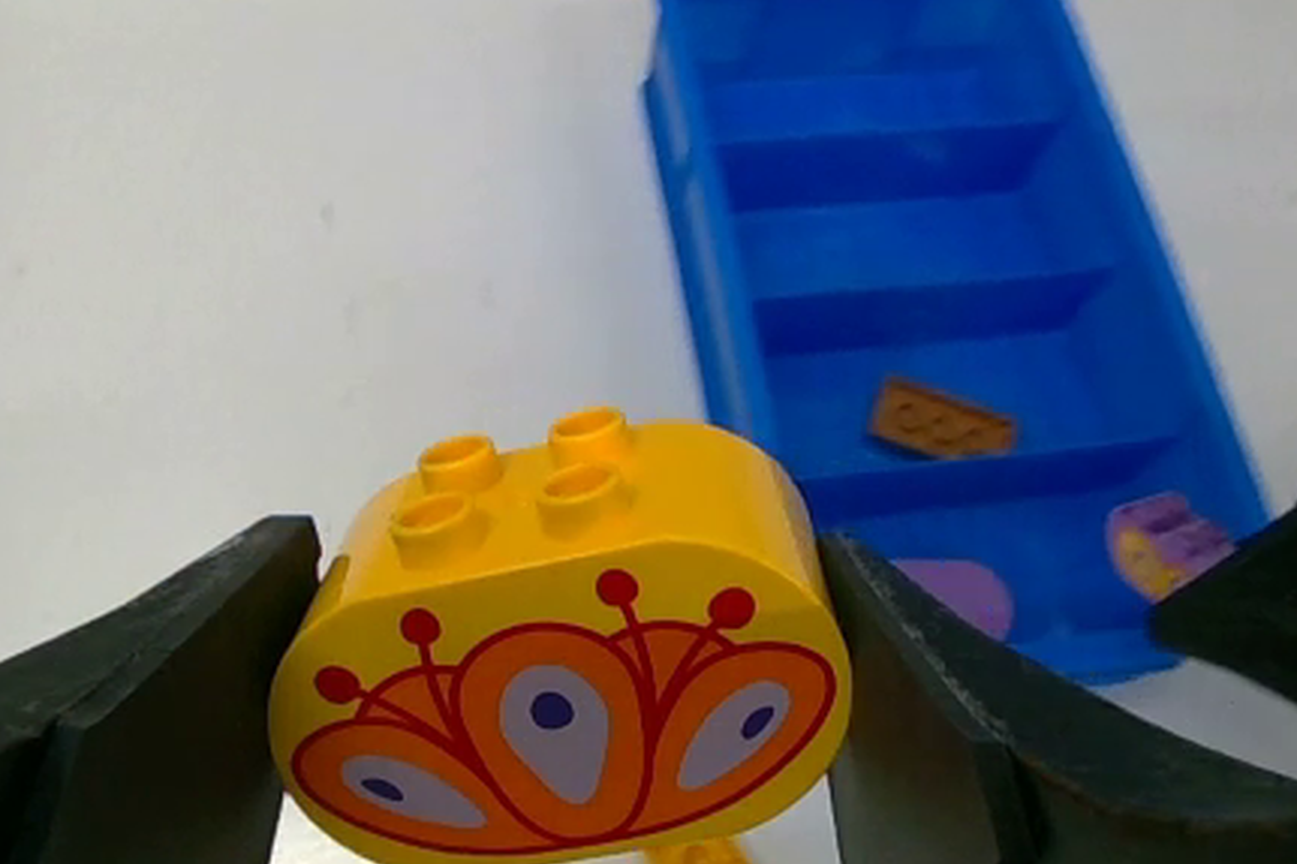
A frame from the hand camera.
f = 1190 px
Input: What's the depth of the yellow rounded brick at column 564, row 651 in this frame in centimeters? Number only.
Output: 12.1
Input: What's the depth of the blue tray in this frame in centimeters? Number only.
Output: 58.4
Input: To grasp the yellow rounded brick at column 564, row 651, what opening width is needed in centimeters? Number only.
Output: 5.8
